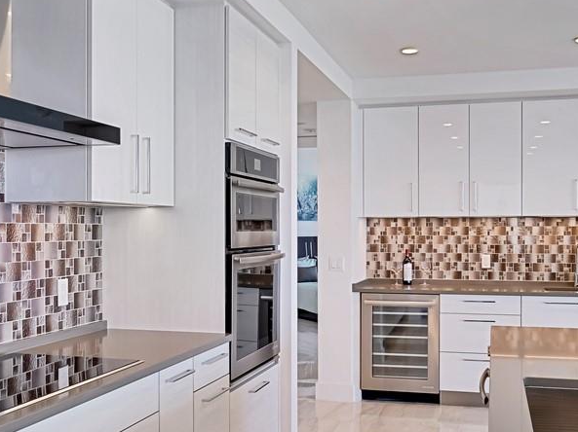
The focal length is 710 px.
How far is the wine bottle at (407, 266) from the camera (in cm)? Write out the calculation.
Endpoints: (407, 250), (407, 285)
Actual size ≈ 29.2 cm
Apparent size = 285 - 250 = 35 px
Depth = focal length × actual size / apparent size = 710 × 29.2 / 35 = 592.3 cm
